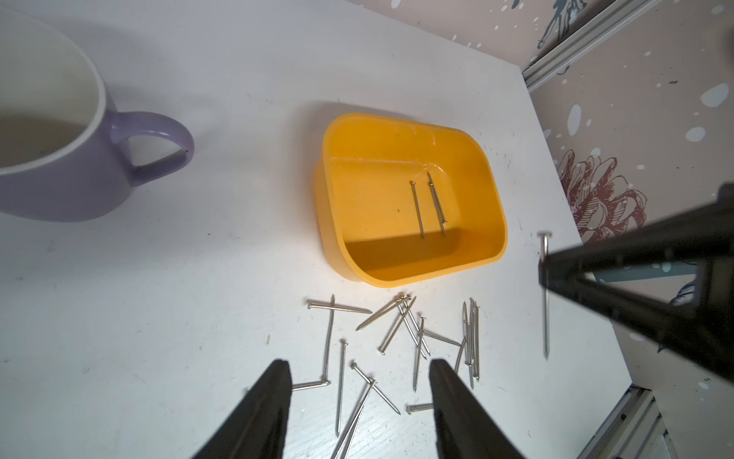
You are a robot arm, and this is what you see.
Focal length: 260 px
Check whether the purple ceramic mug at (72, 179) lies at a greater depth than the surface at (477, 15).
Nope
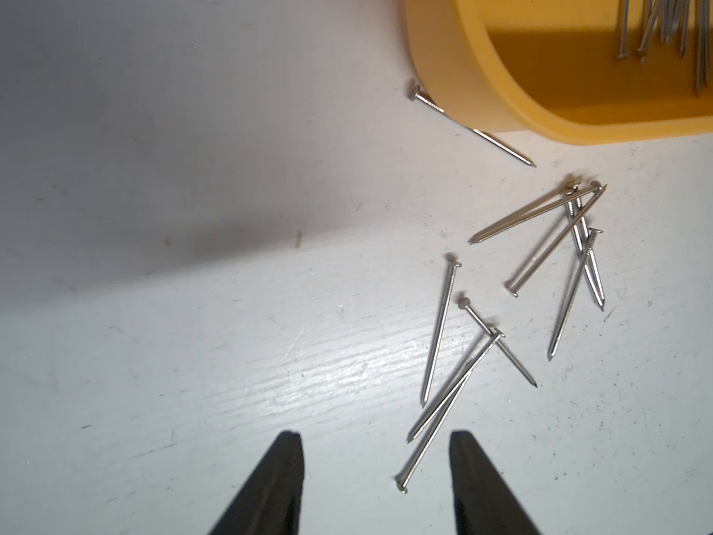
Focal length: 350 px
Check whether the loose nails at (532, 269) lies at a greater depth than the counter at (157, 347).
Yep
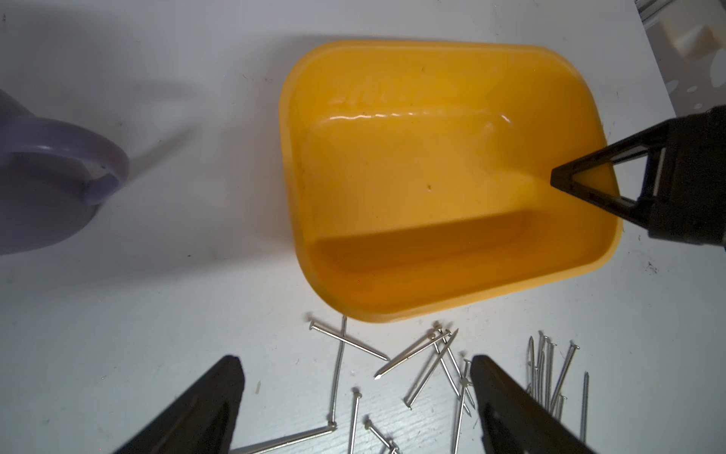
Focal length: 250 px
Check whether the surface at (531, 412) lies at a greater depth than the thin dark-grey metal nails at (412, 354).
Nope
